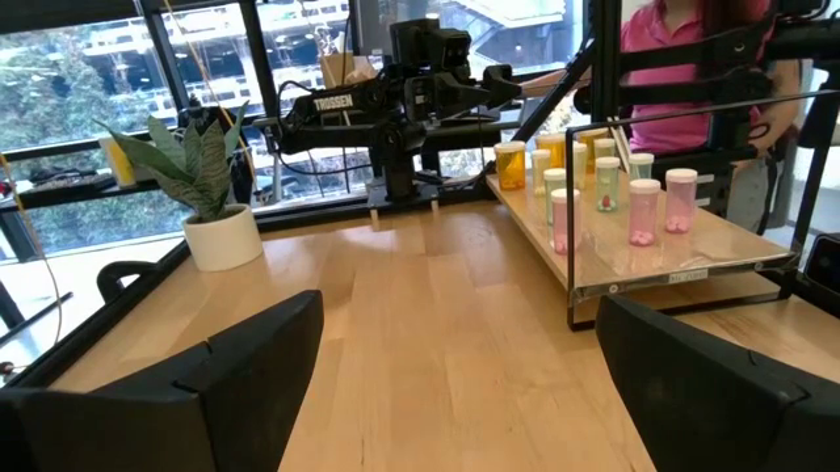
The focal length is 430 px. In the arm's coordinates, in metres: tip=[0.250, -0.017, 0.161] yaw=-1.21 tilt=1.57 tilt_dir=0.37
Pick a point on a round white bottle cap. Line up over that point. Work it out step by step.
Round white bottle cap: pixel (605, 163)
Where the gripper would land: below the picture
Gap right in the picture ~ 0.195 m
Gap up in the picture ~ 0.402 m
Picture right, in the arm's axes = (cos(yaw), sin(yaw)) = (cos(-1.21), sin(-1.21)) = (0.353, -0.936)
Picture up, in the arm's axes = (-sin(yaw), cos(yaw)) = (0.936, 0.353)
Move = gap right * picture right + gap up * picture up = 0.195 * (0.353, -0.936) + 0.402 * (0.936, 0.353) = (0.445, -0.041) m
Goal = tip + move = (0.250, -0.017) + (0.445, -0.041) = (0.695, -0.058) m
Distance to move = sqrt(0.445**2 + (-0.041)**2) = 0.447 m
Lined up before moving (within 0.02 m)? 0.447 >= 0.02, so no
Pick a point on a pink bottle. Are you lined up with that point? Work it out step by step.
Pink bottle: pixel (646, 188)
Where the gripper would land: below the picture
Gap right in the picture ~ 0.193 m
Gap up in the picture ~ 0.299 m
Picture right, in the arm's axes = (cos(yaw), sin(yaw)) = (cos(-1.21), sin(-1.21)) = (0.353, -0.936)
Picture up, in the arm's axes = (-sin(yaw), cos(yaw)) = (0.936, 0.353)
Move = gap right * picture right + gap up * picture up = 0.193 * (0.353, -0.936) + 0.299 * (0.936, 0.353) = (0.348, -0.075) m
Goal = tip + move = (0.250, -0.017) + (0.348, -0.075) = (0.598, -0.092) m
Distance to move = sqrt(0.348**2 + (-0.075)**2) = 0.356 m
Lined up (within 0.02 m)? 0.356 >= 0.02, so no
